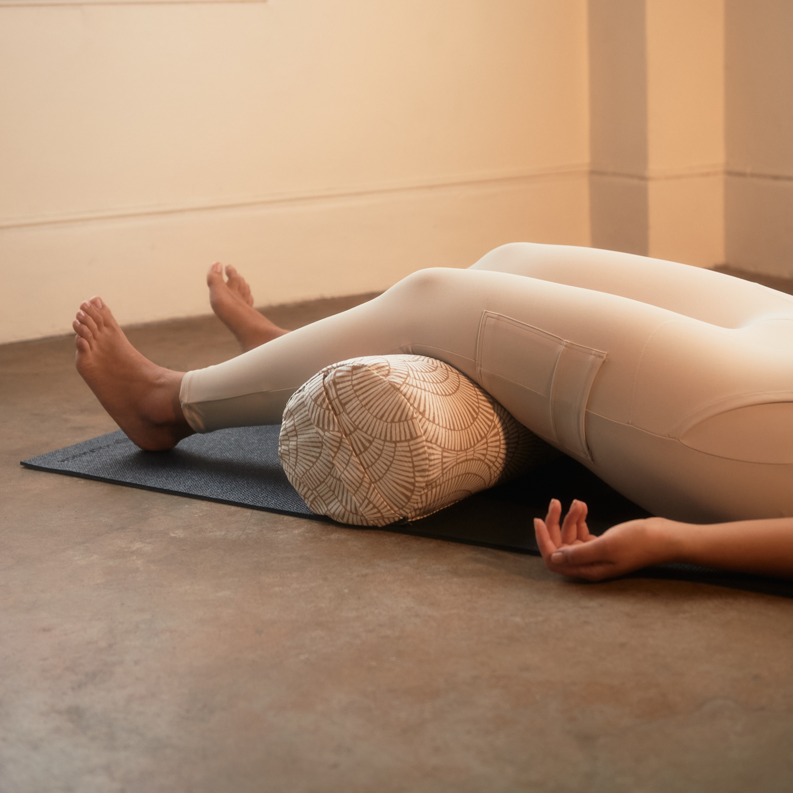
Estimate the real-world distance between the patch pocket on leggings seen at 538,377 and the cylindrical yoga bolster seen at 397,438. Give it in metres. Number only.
0.2
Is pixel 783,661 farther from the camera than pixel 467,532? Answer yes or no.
no
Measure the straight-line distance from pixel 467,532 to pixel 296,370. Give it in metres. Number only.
0.3
